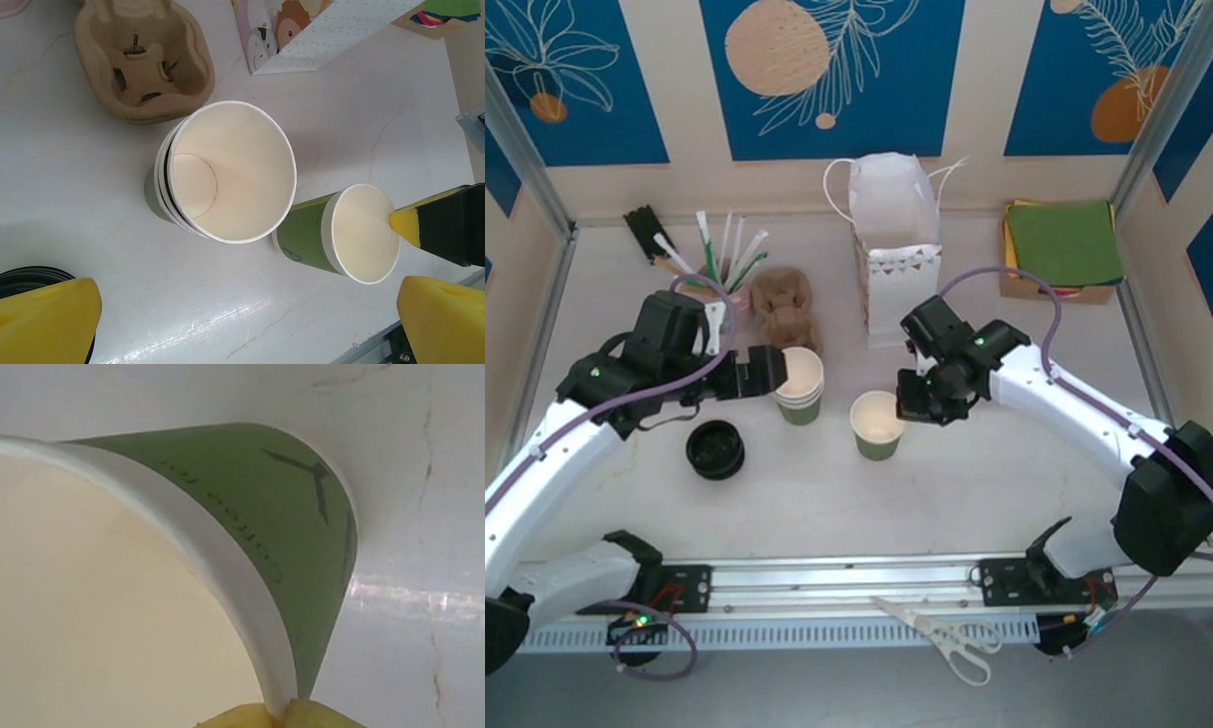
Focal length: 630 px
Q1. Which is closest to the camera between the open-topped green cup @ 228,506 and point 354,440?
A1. the open-topped green cup @ 228,506

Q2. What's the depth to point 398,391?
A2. about 18.1 centimetres

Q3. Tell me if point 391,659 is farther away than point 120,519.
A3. yes

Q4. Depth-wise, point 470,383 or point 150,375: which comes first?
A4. point 470,383

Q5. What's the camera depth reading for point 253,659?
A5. about 8.9 centimetres

